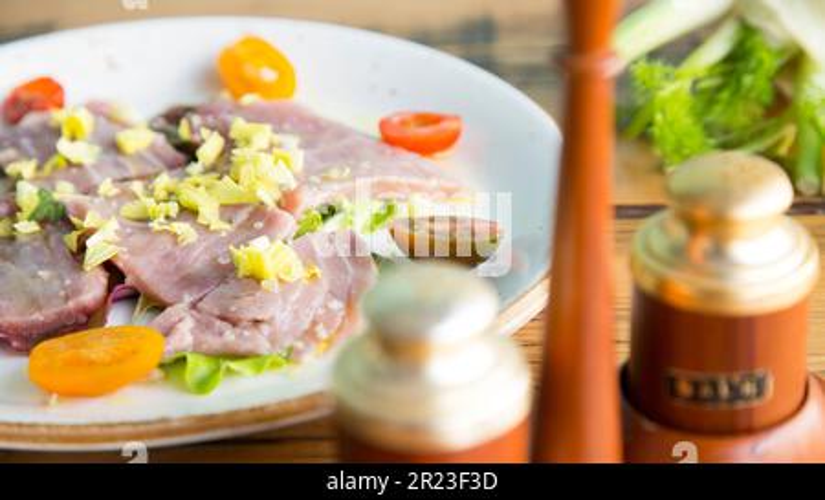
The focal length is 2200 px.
The range from the camera to the yellow cherry tomato located at (x=96, y=359) is 57 centimeters.
The red cherry tomato located at (x=420, y=130) lies at roughly 71 centimeters from the camera.
For the spot at (x=692, y=257) versus the spot at (x=145, y=130), the deeper object is the spot at (x=145, y=130).
The camera's distance to the spot at (x=283, y=165) comes out to 67 centimeters.
Between the spot at (x=283, y=165) and the yellow cherry tomato located at (x=96, y=359), the distance is 12 centimeters.
Relative to the camera, the spot at (x=41, y=284) sits at a depth of 62 centimeters.
